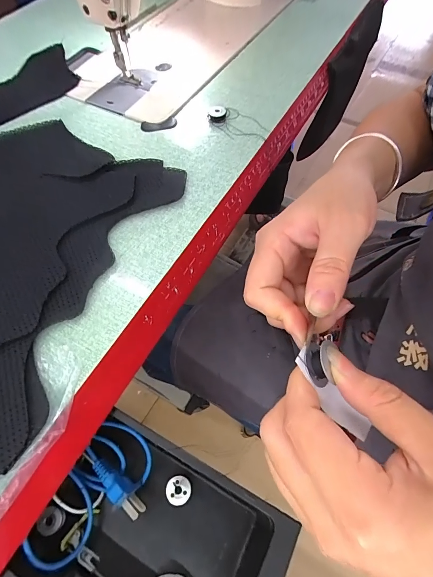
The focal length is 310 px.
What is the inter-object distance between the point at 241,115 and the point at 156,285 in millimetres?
244

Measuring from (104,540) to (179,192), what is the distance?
320 millimetres

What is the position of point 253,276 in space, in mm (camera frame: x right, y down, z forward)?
(21, -7, 180)

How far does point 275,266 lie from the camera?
179 mm

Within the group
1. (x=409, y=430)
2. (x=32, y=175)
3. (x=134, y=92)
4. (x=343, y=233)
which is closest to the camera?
(x=409, y=430)

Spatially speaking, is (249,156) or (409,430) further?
(249,156)

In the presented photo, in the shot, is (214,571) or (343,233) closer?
(343,233)

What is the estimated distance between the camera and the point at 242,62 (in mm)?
433

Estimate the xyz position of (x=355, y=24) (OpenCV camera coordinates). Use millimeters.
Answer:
(217, -411, 487)

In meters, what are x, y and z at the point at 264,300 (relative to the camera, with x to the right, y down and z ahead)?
(0.027, 0.007, 0.175)

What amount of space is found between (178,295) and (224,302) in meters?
0.229

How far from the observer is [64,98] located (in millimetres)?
394

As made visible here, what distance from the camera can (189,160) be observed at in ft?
1.126

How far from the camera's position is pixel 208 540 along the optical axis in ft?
0.879

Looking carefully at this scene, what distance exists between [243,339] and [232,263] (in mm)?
172

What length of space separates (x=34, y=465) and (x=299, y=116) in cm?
45.3

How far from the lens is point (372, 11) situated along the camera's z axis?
1.718 feet

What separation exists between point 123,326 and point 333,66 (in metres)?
0.465

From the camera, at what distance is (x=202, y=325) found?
0.477 metres

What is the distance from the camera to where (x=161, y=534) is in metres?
0.265

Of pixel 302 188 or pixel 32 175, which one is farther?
pixel 302 188

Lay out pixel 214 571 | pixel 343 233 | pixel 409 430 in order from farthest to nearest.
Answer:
1. pixel 214 571
2. pixel 343 233
3. pixel 409 430

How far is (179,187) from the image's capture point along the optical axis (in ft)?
1.028
